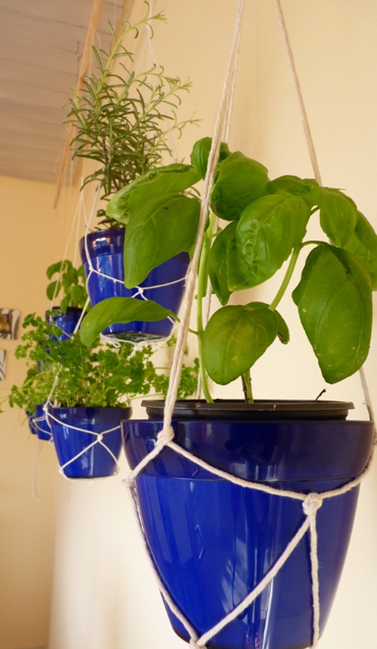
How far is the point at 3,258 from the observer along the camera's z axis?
3.81m

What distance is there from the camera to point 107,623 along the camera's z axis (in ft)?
6.23

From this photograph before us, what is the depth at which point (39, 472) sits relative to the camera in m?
3.77

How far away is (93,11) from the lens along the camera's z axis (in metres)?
1.97

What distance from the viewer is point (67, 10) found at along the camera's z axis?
7.62 feet

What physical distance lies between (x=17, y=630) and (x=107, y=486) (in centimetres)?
244

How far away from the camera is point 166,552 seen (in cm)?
39

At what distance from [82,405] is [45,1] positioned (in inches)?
75.9

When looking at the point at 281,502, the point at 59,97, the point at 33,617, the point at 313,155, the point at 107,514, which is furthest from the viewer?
the point at 33,617

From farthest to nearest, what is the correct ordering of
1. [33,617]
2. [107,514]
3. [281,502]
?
1. [33,617]
2. [107,514]
3. [281,502]

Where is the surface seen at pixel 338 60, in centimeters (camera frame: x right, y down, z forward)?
(17, -31, 64)

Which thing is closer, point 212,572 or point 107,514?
point 212,572

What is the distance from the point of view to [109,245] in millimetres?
861

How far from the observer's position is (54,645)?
3.26 metres

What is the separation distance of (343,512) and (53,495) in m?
3.75

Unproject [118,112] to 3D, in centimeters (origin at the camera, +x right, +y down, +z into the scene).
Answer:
(-12, -37, 96)

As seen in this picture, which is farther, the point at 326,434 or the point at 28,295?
the point at 28,295

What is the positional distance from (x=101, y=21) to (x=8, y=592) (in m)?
3.45

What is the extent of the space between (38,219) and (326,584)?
385 centimetres

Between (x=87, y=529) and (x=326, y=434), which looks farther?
(x=87, y=529)

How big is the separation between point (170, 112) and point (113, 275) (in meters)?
0.67

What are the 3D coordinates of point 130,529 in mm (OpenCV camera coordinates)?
(-164, 577, 1543)

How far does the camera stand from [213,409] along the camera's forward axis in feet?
1.22
